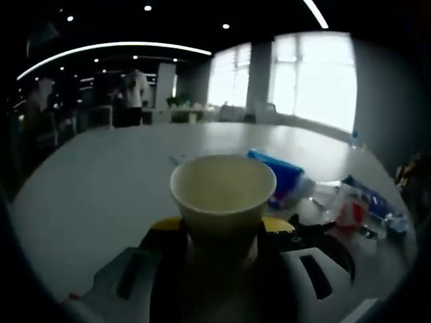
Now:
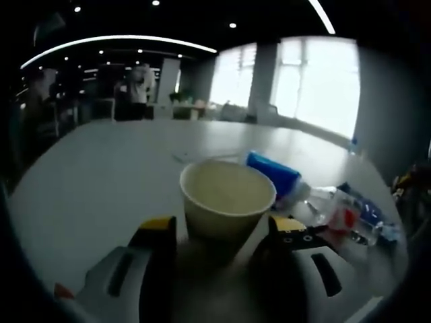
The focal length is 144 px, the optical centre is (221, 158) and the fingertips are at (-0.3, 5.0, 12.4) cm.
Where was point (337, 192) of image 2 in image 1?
[342, 186]
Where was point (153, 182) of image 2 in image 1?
[150, 185]
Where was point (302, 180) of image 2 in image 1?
[306, 176]
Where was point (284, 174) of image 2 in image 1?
[285, 170]
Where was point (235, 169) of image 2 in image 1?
[231, 160]
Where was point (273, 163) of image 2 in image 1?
[274, 160]
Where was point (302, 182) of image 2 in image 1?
[306, 177]
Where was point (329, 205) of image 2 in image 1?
[335, 200]
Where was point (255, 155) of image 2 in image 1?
[255, 153]
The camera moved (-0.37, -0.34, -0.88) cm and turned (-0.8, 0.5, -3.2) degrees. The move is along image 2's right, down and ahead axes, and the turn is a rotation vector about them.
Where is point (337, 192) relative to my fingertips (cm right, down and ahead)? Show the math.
Match in image 1: (342, 186)
Lens distortion: too large to triangulate
Depth ≈ 16.1 cm
Right of the camera ≈ 17.9 cm
Down from the camera ≈ 5.2 cm
Offset = (right, down, depth) - fingertips = (17.9, 5.2, 16.1) - (-0.3, 5.0, 12.4) = (18.2, 0.2, 3.7) cm
Would closing now pinch that exact spot? no
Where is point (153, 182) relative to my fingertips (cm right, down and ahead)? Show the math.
Match in image 1: (150, 185)
Lens distortion: small
Corrected for the turn = (150, 185) rotated by (0.8, -0.5, 3.2) degrees = (147, 179)
Shift in x = 147 - 153 = -6 px, too small to triangulate
Depth ≈ 21.5 cm
Right of the camera ≈ -11.2 cm
Down from the camera ≈ 3.9 cm
Offset = (right, down, depth) - fingertips = (-11.2, 3.9, 21.5) - (-0.3, 5.0, 12.4) = (-10.9, -1.1, 9.1) cm
Would closing now pinch that exact spot? no
